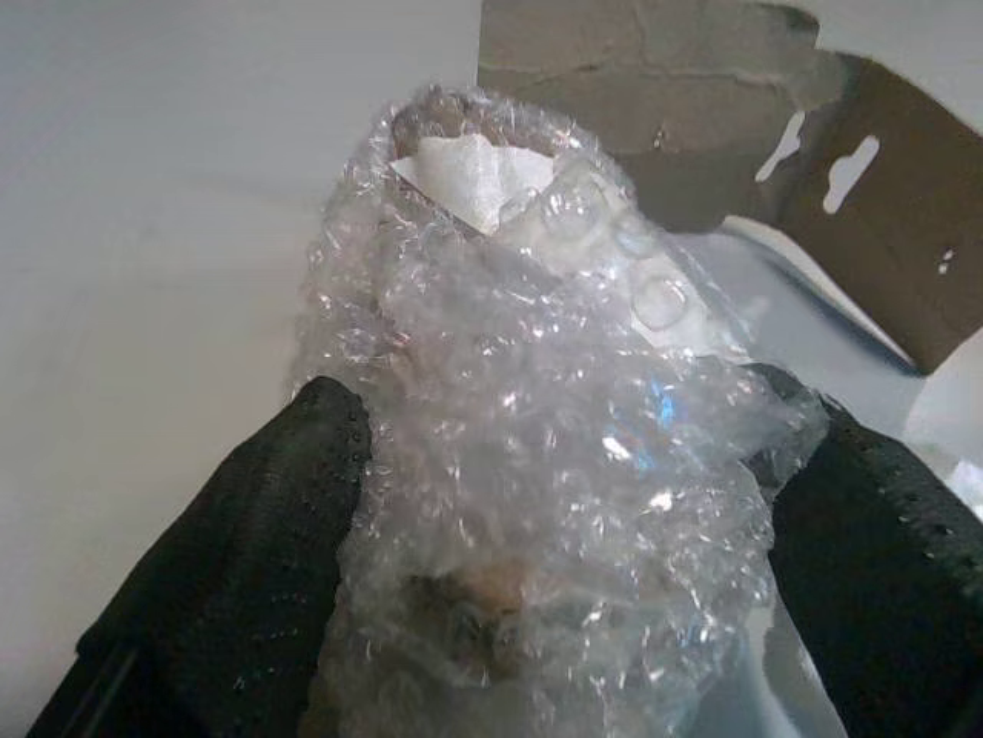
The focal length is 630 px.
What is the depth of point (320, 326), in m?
0.105
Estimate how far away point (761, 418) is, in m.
0.079
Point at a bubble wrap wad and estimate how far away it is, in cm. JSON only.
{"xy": [555, 565], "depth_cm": 6.9}
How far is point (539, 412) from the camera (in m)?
0.076
